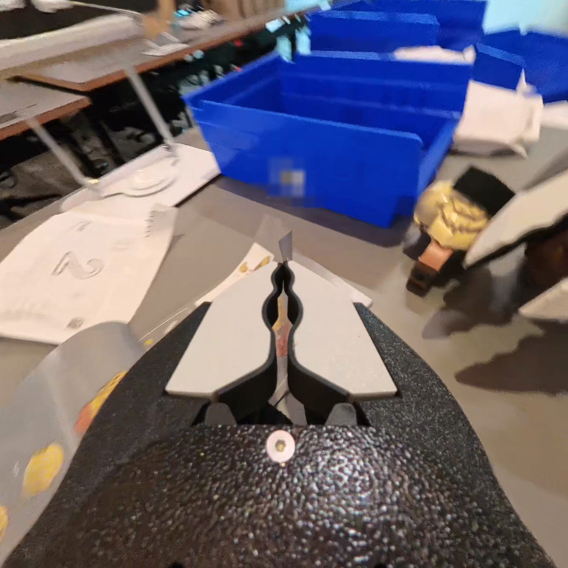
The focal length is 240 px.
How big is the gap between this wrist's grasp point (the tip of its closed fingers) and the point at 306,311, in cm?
5.7

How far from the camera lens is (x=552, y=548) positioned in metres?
0.126

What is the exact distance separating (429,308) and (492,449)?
0.103 meters

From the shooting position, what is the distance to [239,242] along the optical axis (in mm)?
282

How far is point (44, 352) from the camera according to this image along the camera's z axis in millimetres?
215

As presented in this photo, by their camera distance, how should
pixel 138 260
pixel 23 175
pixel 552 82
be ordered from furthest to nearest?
pixel 23 175 > pixel 552 82 > pixel 138 260

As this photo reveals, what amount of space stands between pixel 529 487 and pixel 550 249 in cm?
15.7

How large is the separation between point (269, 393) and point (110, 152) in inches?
80.99

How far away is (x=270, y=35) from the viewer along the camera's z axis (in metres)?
1.923

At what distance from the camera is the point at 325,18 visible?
0.478 m

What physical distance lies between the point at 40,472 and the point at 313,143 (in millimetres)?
319

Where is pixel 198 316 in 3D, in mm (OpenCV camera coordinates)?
(-32, 12, 88)

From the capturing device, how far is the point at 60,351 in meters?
0.166

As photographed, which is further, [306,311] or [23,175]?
[23,175]

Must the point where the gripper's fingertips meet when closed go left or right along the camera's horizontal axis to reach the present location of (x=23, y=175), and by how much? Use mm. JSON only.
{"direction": "left", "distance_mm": 2455}

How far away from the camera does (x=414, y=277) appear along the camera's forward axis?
219 millimetres

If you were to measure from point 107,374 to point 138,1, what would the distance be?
44.5 centimetres

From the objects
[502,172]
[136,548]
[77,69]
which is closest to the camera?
[136,548]

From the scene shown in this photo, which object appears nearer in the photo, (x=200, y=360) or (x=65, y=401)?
(x=200, y=360)

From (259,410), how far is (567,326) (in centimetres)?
25.5

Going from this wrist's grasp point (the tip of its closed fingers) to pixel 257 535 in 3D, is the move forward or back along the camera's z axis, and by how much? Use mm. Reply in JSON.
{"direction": "back", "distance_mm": 105}

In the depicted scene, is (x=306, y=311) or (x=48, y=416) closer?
(x=306, y=311)

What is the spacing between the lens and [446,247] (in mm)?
197

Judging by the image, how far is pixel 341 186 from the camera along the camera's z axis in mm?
262

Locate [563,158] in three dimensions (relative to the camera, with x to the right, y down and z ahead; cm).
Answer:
(17.1, -7.7, 14.6)

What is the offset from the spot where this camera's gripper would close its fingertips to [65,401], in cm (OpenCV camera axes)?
(-13.6, 8.4, 0.6)

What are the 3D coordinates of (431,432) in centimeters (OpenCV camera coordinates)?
(3.4, 3.4, 5.5)
